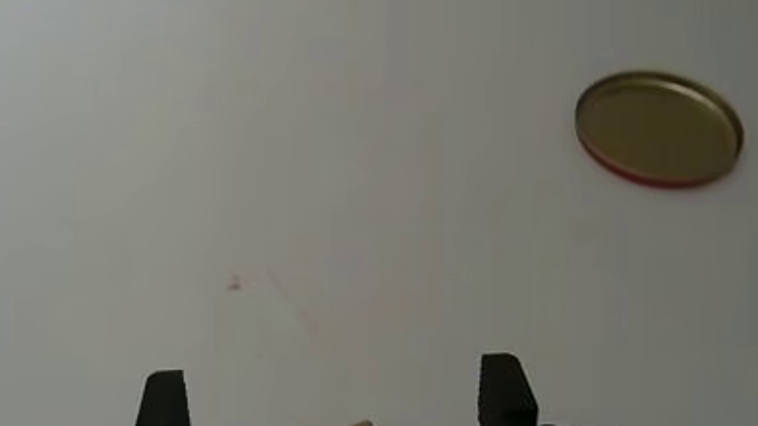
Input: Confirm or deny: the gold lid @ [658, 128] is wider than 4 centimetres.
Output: Yes.
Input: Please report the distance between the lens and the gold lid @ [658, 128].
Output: 30.9 centimetres.
